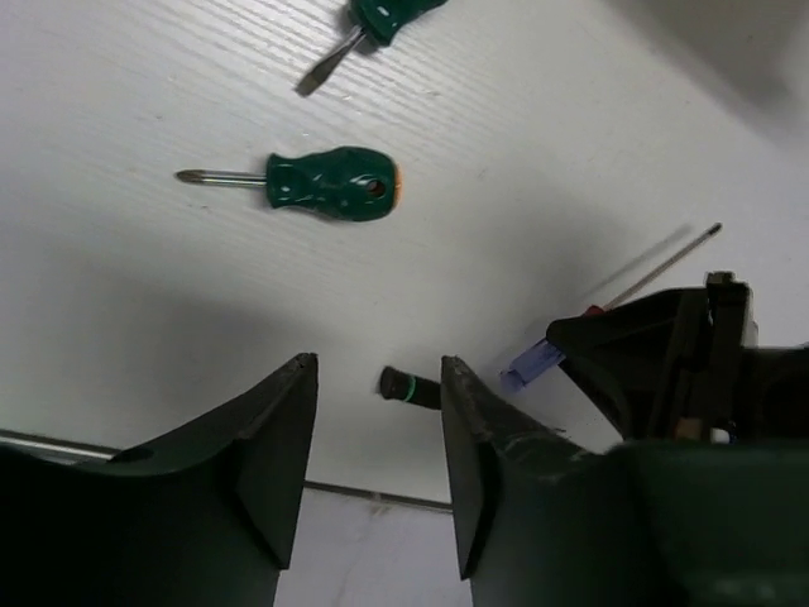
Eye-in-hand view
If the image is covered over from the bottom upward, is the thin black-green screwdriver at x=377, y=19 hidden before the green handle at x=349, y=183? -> no
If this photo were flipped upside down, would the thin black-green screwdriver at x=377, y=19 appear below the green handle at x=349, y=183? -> yes
